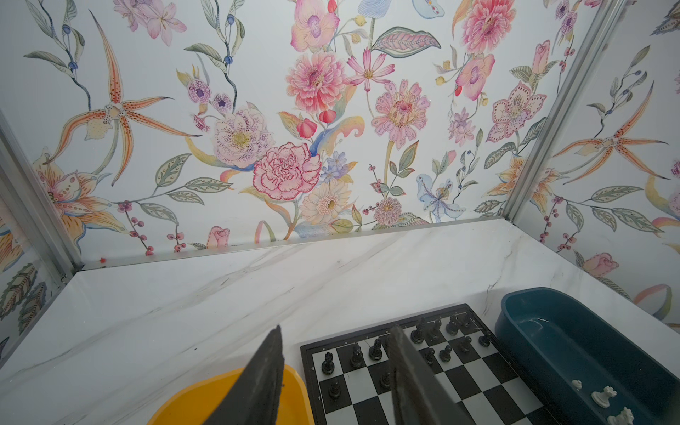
Determine the displacement, expressed in the gripper frame, that brings the fingertips to the tiny black pawn near (445,353).
A: left by 16.6cm / up by 25.9cm / forward by 16.6cm B: right by 16.6cm / down by 25.9cm / forward by 16.6cm C: left by 16.6cm / down by 25.9cm / forward by 16.6cm D: right by 16.6cm / up by 25.9cm / forward by 16.6cm
Answer:
B
Along the gripper's pointing direction, how far is the fingertip plane from the yellow tray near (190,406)?
A: 5.3cm B: 8.4cm
Answer:
B
What is the remaining forward travel for the fingers to reach the board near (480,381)?
A: 19.3cm B: 13.4cm
Answer:
B
Please give the horizontal and the vertical move that line up the jaws with the yellow tray.
A: right by 16.0cm / down by 21.5cm B: left by 16.0cm / up by 21.5cm C: left by 16.0cm / down by 21.5cm D: right by 16.0cm / up by 21.5cm
Answer:
C
Measure the sideways offset of the board from the jaws.
A: left by 20.7cm B: right by 20.7cm
Answer:
B
